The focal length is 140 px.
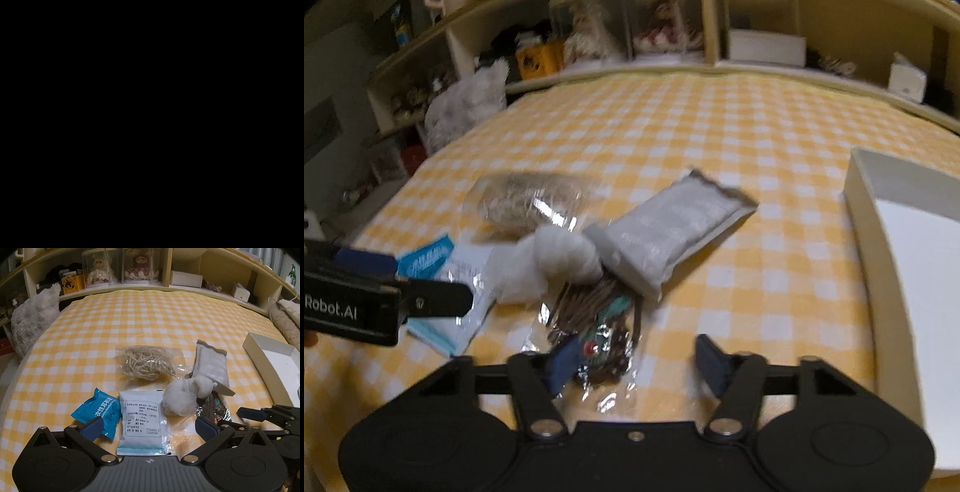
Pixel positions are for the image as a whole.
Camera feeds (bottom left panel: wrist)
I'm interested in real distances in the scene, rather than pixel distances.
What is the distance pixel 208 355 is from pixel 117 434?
0.736ft

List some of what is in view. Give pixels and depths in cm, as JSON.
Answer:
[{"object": "grey pouch", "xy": [210, 366], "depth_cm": 24.1}, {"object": "white sachet", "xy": [143, 420], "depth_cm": 17.6}, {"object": "blue packet", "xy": [97, 411], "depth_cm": 17.3}]

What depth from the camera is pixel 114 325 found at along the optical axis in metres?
0.319

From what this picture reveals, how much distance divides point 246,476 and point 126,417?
153 millimetres

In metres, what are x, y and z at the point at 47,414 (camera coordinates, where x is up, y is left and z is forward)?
(-0.047, 0.162, 0.176)

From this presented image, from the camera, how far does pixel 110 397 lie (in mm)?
193

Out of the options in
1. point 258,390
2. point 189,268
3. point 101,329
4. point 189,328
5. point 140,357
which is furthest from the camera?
point 189,268

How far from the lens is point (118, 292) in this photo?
47.6 centimetres

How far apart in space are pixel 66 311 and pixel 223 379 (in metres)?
0.518

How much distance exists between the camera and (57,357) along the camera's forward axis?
244 millimetres

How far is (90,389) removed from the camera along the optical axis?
0.703 feet

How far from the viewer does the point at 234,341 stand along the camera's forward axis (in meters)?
0.340

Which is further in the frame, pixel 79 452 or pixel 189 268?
pixel 189 268

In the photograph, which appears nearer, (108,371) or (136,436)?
(136,436)

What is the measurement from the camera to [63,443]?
8.1 cm

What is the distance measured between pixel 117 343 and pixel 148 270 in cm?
47.6

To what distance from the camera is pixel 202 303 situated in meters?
0.462

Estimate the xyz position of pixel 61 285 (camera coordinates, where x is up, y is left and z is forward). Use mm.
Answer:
(494, 439, 457)
